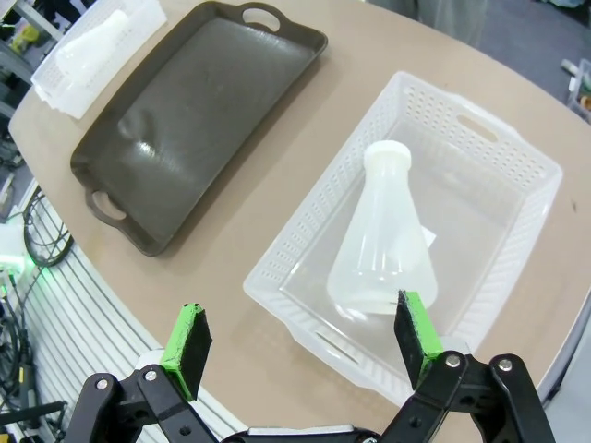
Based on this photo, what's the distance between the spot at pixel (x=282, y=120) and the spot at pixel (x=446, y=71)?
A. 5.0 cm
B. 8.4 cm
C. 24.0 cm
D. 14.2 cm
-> C
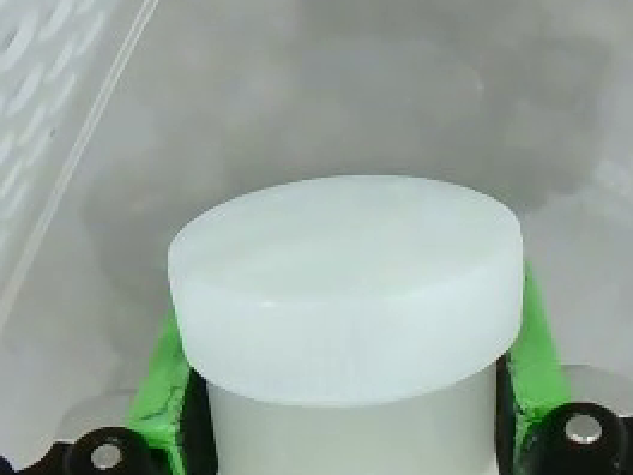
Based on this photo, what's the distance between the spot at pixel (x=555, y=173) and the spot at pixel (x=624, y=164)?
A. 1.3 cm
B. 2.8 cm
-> A
